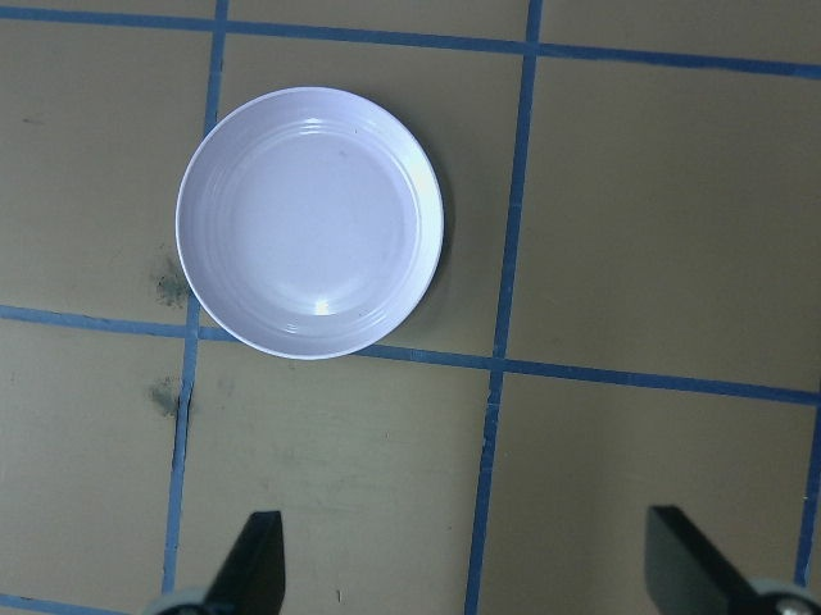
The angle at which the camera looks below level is 85 degrees.
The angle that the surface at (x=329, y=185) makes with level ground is 2 degrees.
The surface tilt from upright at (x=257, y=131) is 55 degrees.
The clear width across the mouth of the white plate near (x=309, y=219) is 18.8 cm.
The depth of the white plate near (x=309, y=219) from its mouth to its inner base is 2.2 cm.
